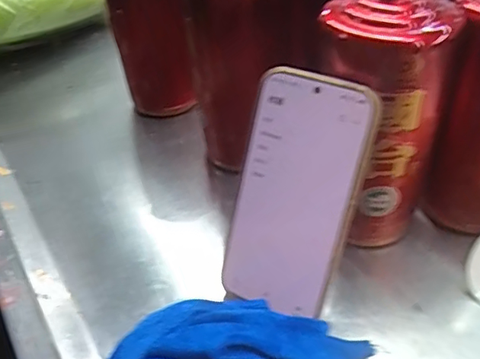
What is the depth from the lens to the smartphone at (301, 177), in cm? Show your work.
Edges: (335, 77), (275, 312)
Real size parallel to the image plane ~ 15.0 cm
Size in the image = sqrt((335 - 275)**2 + (312 - 77)**2) = 243 px
Focal length ~ 500 px
Depth = focal length * real size / size in the image = 500 * 15.0 / 243 = 30.9 cm
